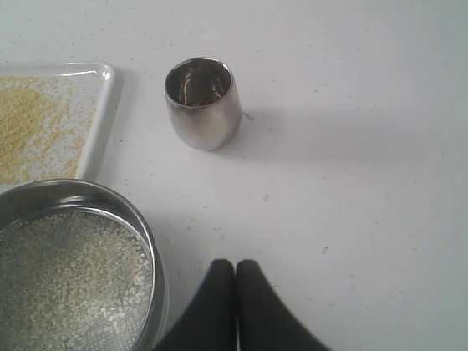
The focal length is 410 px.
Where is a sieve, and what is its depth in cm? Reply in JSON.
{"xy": [112, 347], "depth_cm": 31.2}
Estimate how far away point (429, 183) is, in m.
0.407
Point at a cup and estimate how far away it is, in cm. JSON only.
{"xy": [200, 91], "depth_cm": 44.0}
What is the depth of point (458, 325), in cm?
33.4
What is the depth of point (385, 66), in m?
0.499
